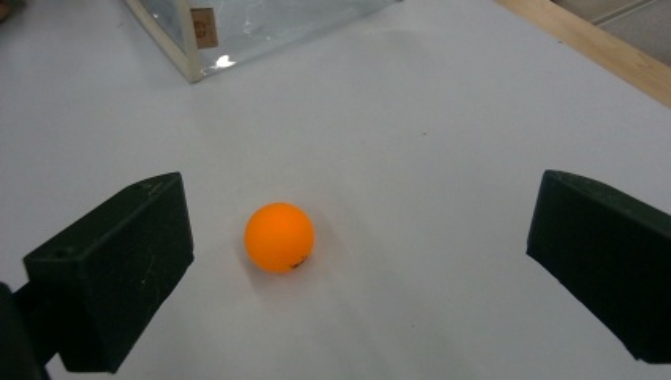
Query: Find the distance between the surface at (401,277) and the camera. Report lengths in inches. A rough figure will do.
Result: 8in
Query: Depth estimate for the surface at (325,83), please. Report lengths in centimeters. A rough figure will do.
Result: 30cm
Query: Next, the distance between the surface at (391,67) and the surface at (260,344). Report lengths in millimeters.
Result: 255mm
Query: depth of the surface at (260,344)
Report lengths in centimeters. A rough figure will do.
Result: 19cm
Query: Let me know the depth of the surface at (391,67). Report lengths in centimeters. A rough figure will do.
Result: 32cm
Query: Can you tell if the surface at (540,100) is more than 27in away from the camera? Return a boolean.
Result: False
